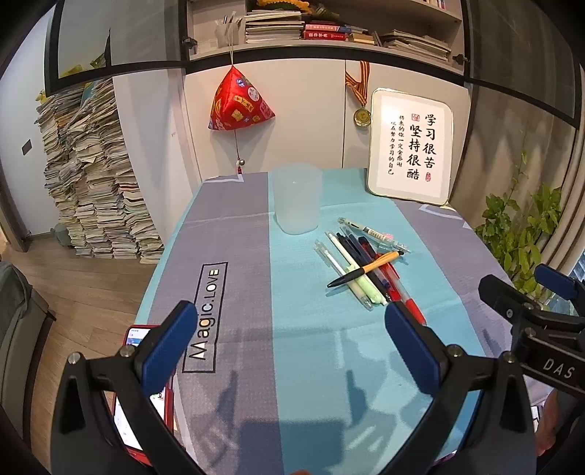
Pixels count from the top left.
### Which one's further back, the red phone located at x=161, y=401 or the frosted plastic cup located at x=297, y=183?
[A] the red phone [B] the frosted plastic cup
B

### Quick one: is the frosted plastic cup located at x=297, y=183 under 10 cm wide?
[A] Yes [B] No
A

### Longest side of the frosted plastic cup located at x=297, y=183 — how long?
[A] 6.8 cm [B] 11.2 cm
B

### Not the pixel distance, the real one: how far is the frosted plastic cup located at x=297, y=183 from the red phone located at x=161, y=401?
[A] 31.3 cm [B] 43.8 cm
A

